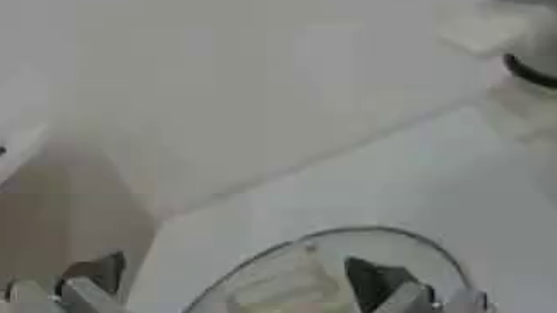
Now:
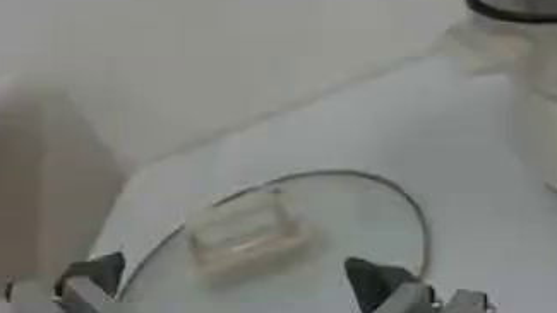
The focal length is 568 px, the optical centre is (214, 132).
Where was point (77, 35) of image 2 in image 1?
[109, 88]
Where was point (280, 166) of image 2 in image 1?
[313, 221]
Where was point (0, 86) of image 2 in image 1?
[34, 140]
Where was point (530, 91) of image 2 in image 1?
out of view
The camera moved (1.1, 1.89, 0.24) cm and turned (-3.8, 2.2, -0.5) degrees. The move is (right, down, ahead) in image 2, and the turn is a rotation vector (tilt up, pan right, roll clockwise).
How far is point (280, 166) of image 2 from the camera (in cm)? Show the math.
In image 1: (313, 221)
Lens distortion: small
Without the rotation = (313, 221) rotated by (3.8, -2.2, 0.5) degrees = (289, 183)
Disparity in y = 183 - 166 = 17 px
Pixels from centre = 183 - 132 = 51 px
Depth = (focal length · move down - pixels from centre · move ahead) / disparity = (568 · 1.89 - 51 · 0.24) / 17 = (1073.52 - 12.24) / 17 = 1061.28 / 17 = 62.4 cm
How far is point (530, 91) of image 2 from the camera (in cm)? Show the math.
In image 1: out of view, so can't triangulate
Depth by eye ≈ 34.9 cm
